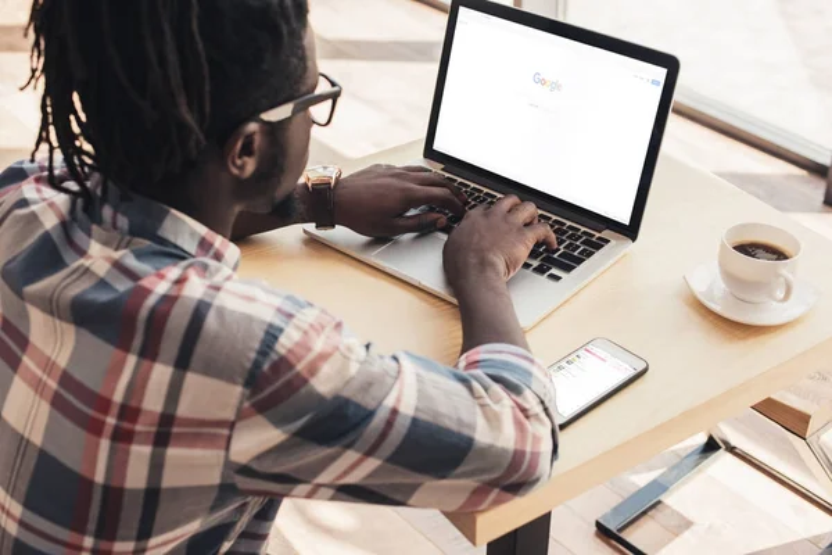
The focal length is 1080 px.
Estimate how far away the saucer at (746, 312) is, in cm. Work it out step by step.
Opposite edges: (684, 277), (814, 304)
Real span across the line of sight ≈ 15.7 cm
Span in the image = √((814 - 684)² + (304 - 277)²) = 133 px
Depth = focal length · real span / span in the image = 1080 · 15.7 / 133 = 127.5 cm
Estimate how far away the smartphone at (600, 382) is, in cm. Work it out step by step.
Opposite edges: (557, 423), (647, 363)
Real span across the line of sight ≈ 11.7 cm
Span in the image = √((647 - 557)² + (423 - 363)²) = 108 px
Depth = focal length · real span / span in the image = 1080 · 11.7 / 108 = 117.0 cm
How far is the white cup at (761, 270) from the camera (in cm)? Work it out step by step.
Opposite edges: (717, 258), (798, 258)
Real span across the line of sight ≈ 9.4 cm
Span in the image = 798 - 717 = 81 px
Depth = focal length · real span / span in the image = 1080 · 9.4 / 81 = 125.3 cm
